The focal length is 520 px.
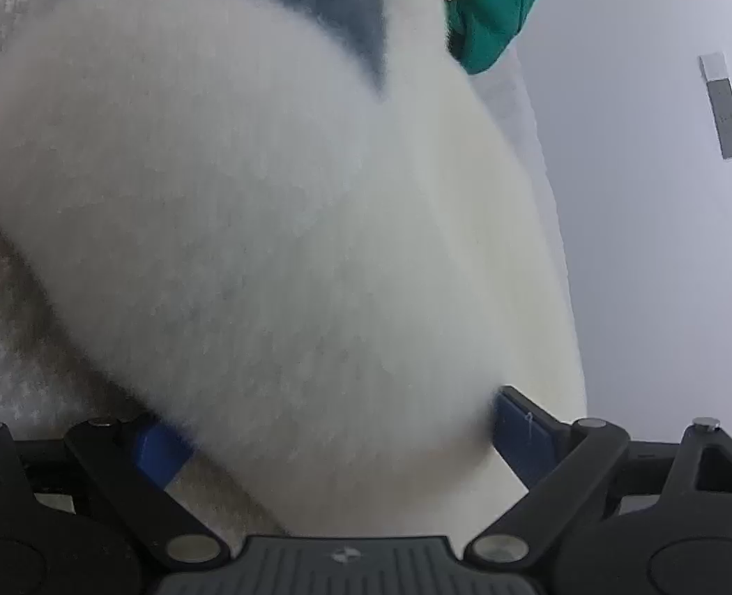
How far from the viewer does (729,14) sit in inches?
44.07

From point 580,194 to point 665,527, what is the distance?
161.3 centimetres

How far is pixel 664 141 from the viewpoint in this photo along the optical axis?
1346 millimetres

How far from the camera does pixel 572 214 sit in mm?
1538

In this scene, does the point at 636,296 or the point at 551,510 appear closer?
the point at 551,510

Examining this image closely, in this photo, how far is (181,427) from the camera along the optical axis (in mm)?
111

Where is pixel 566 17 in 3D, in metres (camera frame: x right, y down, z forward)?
(0.624, -0.849, 1.346)

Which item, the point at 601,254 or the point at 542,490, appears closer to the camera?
the point at 542,490

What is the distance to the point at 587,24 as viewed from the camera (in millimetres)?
1328

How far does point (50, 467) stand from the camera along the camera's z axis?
0.08 metres

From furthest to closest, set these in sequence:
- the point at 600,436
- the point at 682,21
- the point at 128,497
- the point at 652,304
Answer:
the point at 652,304
the point at 682,21
the point at 600,436
the point at 128,497

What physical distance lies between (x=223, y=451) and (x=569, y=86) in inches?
63.36

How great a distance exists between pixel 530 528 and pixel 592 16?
1.67m

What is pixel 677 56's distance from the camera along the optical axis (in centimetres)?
124.3

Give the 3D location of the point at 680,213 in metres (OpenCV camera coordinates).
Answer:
(0.977, -0.247, 1.388)

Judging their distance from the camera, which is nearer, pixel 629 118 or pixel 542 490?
pixel 542 490

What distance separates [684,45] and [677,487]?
1.67m

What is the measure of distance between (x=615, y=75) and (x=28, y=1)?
1.62 metres

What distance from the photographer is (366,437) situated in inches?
4.34

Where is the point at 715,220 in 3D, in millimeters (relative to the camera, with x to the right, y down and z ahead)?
(1090, -224, 1343)

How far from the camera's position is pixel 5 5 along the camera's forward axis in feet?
0.30

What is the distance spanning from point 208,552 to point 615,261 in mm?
1677

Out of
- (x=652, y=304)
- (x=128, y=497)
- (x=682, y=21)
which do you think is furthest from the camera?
(x=652, y=304)
